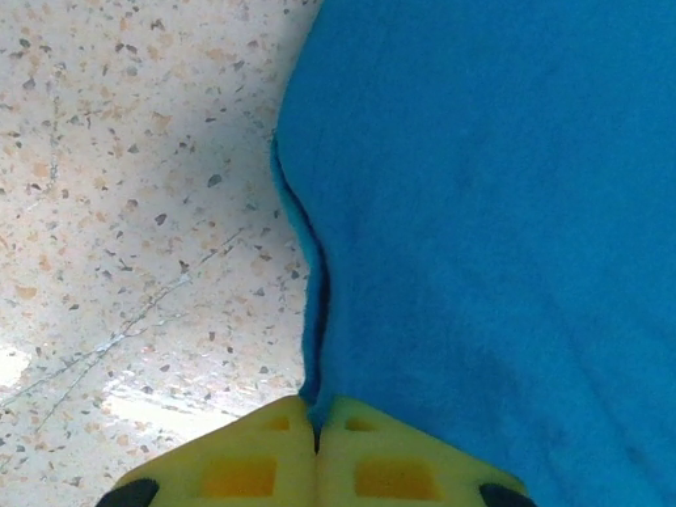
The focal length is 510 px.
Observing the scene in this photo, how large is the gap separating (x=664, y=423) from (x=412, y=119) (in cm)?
14.5

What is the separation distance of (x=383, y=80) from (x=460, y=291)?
70mm

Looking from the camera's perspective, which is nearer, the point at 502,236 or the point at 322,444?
the point at 322,444

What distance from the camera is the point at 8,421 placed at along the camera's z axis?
0.145m

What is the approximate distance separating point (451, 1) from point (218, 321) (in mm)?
116

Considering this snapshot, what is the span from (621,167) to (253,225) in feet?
0.399

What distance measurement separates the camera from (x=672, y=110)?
0.557 feet

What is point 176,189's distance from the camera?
14.3 cm

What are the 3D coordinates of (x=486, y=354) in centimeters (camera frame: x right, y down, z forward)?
(4.9, 3.3, 17.2)

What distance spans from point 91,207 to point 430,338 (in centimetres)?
11.1

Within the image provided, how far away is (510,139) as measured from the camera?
0.159 m

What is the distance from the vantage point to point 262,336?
159mm

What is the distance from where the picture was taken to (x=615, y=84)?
16.3 centimetres

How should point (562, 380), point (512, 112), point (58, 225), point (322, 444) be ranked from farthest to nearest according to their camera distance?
point (562, 380) → point (512, 112) → point (58, 225) → point (322, 444)

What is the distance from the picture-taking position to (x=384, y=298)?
0.163 m

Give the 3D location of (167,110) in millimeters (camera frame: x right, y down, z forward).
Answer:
(-47, -39, 137)

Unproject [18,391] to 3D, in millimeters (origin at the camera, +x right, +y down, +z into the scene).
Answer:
(-94, 40, 144)

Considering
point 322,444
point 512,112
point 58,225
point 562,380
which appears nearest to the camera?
point 322,444

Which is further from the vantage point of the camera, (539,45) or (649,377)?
(649,377)

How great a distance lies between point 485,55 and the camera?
0.151 meters

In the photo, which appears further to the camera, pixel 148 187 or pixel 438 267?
pixel 438 267

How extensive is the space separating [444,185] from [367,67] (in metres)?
0.042

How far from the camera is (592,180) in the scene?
0.557ft
